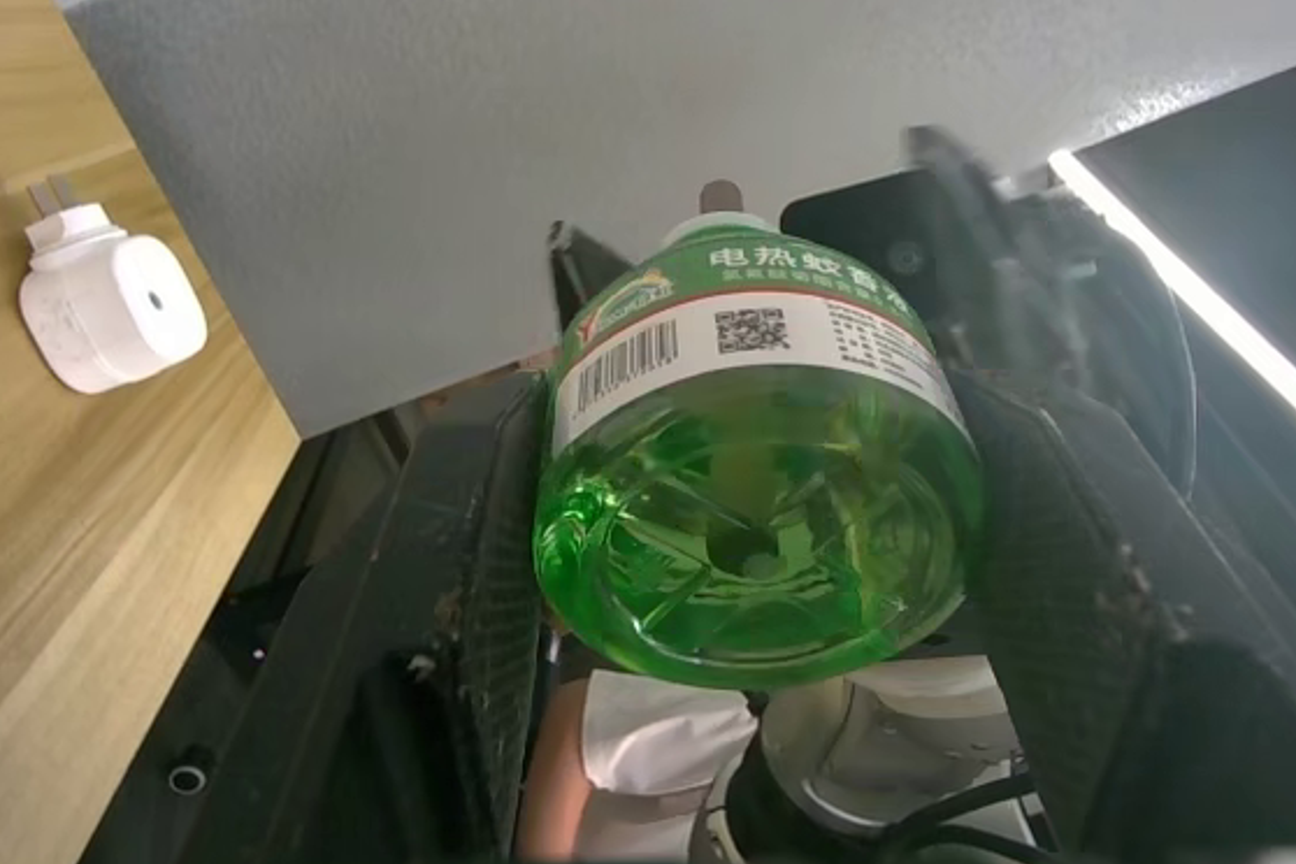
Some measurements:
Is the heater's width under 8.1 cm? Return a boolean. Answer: true
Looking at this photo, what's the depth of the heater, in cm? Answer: About 34.8 cm.
